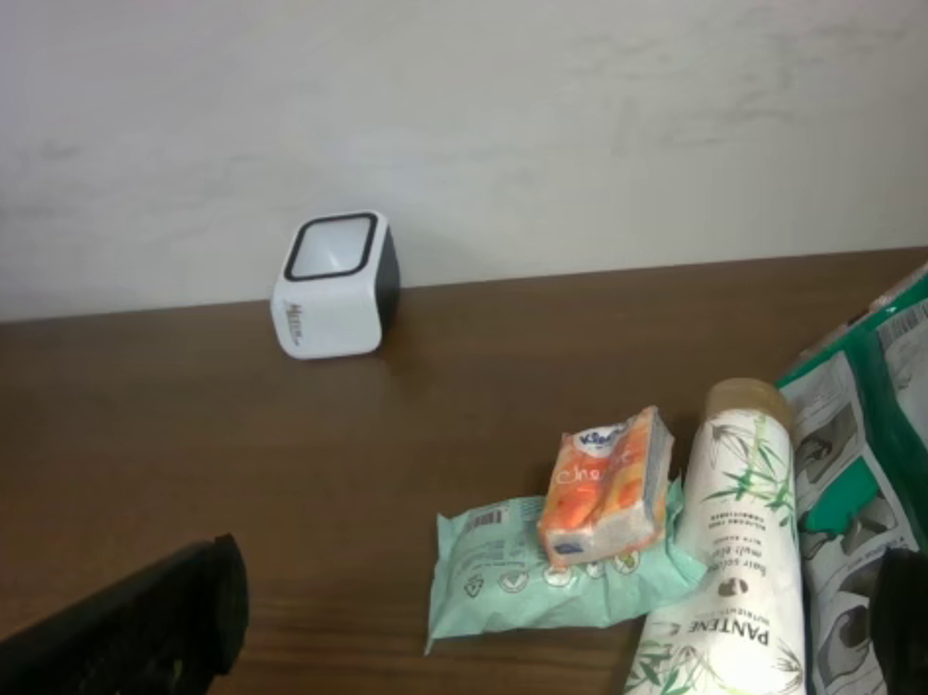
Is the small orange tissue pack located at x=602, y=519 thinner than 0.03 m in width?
nope
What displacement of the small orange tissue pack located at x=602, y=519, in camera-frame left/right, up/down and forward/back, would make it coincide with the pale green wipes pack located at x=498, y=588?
0.042 m to the left / 0.033 m down / 0.016 m forward
